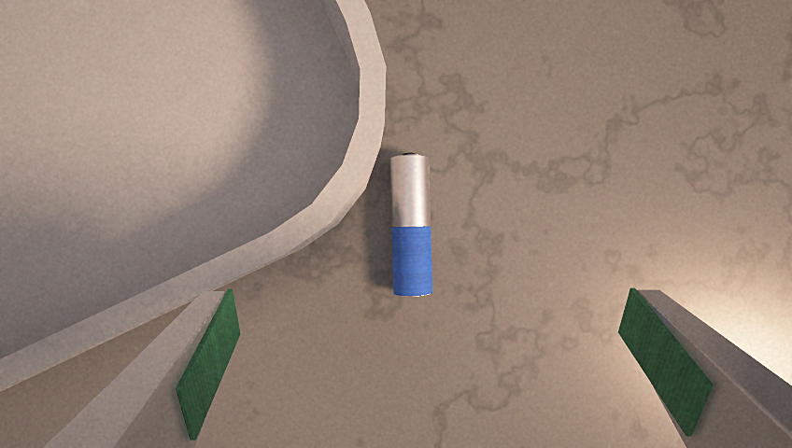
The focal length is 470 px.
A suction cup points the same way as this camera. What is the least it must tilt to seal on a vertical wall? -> Roughly 86°.
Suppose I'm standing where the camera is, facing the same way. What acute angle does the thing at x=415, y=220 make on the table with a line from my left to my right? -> Roughly 88°.
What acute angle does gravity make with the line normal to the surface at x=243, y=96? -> Roughly 0°.
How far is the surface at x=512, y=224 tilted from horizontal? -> Roughly 0°.
